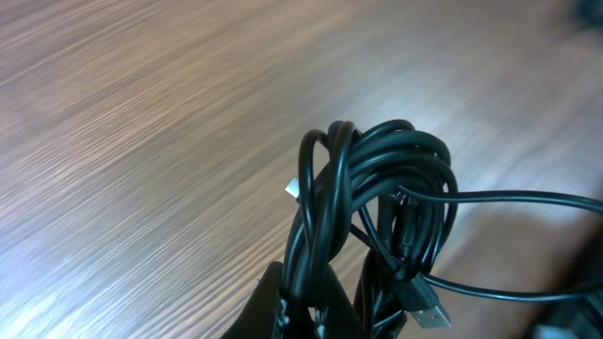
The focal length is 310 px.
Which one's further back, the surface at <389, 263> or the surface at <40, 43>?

The surface at <40, 43>

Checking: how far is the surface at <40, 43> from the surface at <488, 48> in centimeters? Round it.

46 cm

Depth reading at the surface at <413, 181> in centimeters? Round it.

11 cm

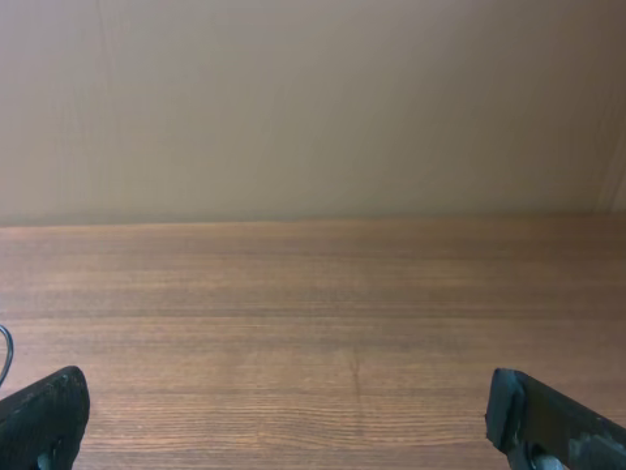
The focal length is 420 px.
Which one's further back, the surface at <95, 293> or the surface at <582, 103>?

The surface at <582, 103>

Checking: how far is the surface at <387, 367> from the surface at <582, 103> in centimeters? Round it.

50 cm

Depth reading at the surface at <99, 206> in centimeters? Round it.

62 cm

